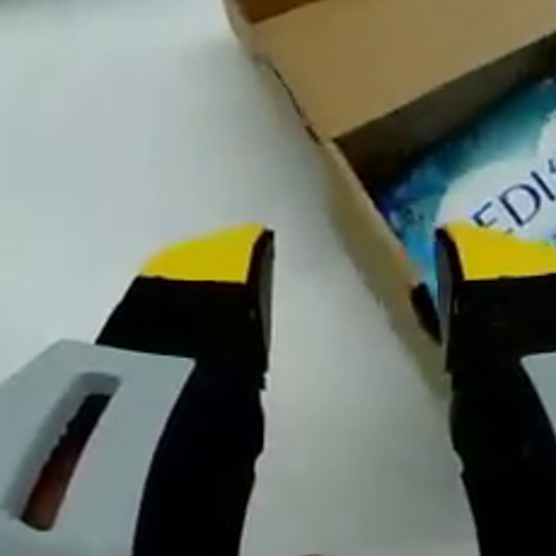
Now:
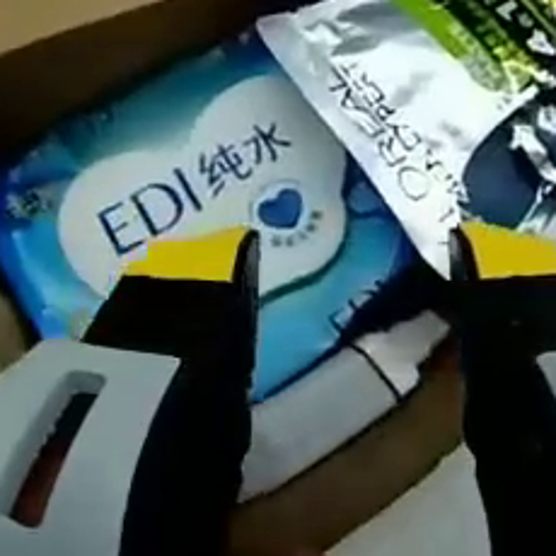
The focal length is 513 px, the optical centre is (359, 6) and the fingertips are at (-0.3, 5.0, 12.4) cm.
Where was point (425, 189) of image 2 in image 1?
out of view
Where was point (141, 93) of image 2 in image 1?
[492, 117]
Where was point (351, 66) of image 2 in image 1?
out of view
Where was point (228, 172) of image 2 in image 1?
out of view
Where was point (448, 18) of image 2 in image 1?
out of view
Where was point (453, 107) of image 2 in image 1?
out of view
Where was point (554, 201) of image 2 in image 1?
out of view
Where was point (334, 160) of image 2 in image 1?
out of view
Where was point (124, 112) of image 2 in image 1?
[482, 133]
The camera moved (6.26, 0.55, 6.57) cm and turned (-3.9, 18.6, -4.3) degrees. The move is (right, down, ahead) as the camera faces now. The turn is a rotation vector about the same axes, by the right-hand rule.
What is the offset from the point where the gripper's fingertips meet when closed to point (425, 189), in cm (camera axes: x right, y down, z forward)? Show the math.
In image 1: out of view, so can't triangulate
Depth by eye ≈ 15.5 cm
Right of the camera ≈ 2.1 cm
Down from the camera ≈ 5.8 cm
From the fingertips = (right, down, depth) - fingertips = (2.1, 5.8, 15.5) - (-0.3, 5.0, 12.4) = (2.4, 0.8, 3.1) cm
Between the fingers? no
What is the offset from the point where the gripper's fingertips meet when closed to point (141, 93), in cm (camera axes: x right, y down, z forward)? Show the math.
In image 1: (492, 117)
Lens distortion: too large to triangulate
Depth by eye ≈ 17.1 cm
Right of the camera ≈ -7.8 cm
Down from the camera ≈ 3.1 cm
From the fingertips = (right, down, depth) - fingertips = (-7.8, 3.1, 17.1) - (-0.3, 5.0, 12.4) = (-7.5, -1.9, 4.7) cm
Between the fingers? no
